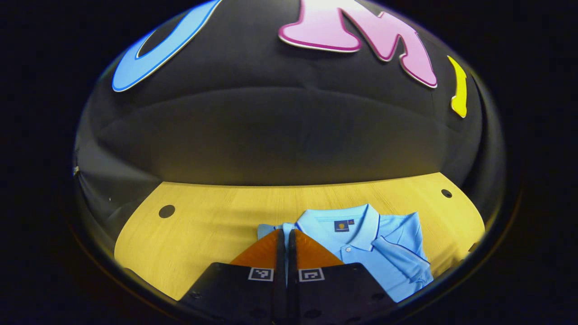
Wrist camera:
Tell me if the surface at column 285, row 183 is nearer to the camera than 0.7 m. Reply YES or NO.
YES

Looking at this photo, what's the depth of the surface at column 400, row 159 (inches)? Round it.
11 in

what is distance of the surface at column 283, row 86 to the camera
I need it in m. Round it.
0.16 m

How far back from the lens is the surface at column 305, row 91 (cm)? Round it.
17 cm

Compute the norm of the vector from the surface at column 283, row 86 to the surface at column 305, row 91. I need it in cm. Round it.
3 cm

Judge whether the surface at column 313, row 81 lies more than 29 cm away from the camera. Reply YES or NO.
NO

